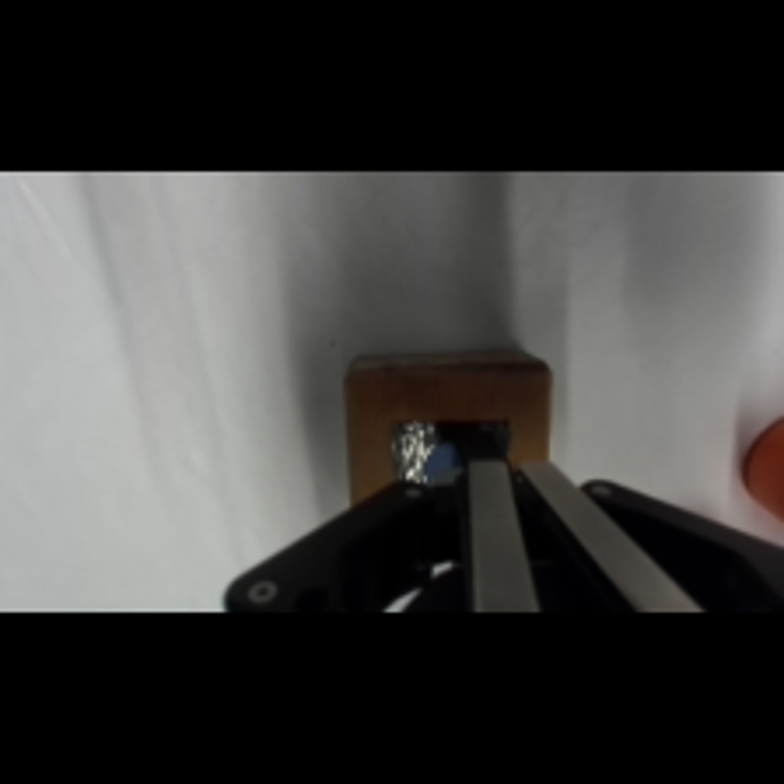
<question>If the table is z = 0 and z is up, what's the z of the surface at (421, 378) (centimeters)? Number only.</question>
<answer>3.8</answer>
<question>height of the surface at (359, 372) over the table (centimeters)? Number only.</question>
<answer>3.5</answer>
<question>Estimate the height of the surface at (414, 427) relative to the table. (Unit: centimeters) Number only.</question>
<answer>3.8</answer>
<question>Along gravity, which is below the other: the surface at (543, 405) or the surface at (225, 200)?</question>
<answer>surface at (225, 200)</answer>
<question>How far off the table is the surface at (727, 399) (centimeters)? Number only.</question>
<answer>0.0</answer>
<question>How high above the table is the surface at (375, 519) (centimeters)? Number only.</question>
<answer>11.7</answer>
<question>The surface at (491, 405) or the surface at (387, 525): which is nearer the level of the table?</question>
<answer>surface at (491, 405)</answer>
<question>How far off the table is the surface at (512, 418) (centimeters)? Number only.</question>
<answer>3.7</answer>
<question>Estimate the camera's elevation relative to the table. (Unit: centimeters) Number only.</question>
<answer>20.8</answer>
